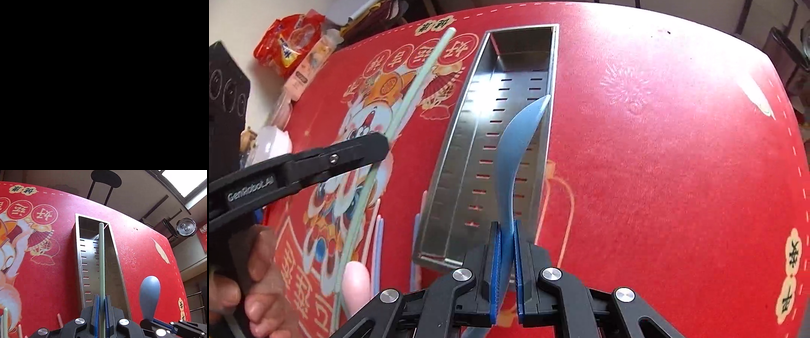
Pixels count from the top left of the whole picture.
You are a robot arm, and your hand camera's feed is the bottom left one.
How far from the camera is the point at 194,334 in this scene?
0.114m

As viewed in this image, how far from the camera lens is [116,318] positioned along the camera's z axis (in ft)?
0.264

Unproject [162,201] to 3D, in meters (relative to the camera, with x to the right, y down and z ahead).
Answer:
(0.670, -0.624, 1.179)

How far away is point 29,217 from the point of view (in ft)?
0.806

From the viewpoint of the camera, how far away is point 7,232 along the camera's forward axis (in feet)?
0.649

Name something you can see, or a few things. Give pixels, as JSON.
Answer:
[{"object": "pale green chopstick", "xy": [101, 264]}, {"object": "steel slotted tray", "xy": [81, 254]}]

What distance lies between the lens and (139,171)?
0.894 m

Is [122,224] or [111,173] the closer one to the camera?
[122,224]

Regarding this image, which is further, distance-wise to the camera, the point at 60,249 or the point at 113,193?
the point at 113,193

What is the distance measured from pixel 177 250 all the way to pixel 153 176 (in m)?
1.217

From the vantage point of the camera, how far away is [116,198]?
3.776ft

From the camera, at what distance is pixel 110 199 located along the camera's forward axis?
1.168 meters

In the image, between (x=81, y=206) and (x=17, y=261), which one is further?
(x=81, y=206)

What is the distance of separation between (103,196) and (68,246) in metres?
1.029

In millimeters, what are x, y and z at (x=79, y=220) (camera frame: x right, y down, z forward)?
(-58, -82, 282)

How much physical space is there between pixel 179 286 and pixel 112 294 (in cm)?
36.9

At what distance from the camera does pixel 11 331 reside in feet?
0.386

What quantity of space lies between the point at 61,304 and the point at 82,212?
26.9 centimetres
